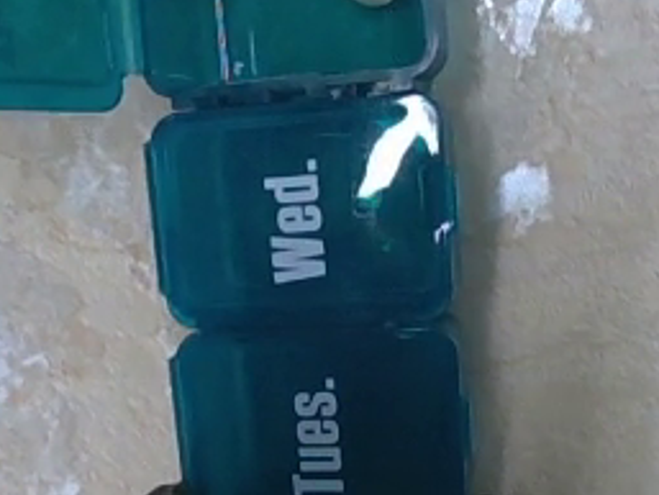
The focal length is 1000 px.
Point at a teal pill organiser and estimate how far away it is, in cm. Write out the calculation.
Pixel: (311, 211)
Edge pixels: (154, 227), (454, 205)
Size in pixels = √((454 - 154)² + (227 - 205)²) = 301 px
Physical size ≈ 4.0 cm
Depth = focal length · physical size / size in pixels = 1000 · 4.0 / 301 = 13.3 cm
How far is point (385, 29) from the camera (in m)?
0.124
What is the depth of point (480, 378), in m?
0.150
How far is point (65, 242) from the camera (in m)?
0.158
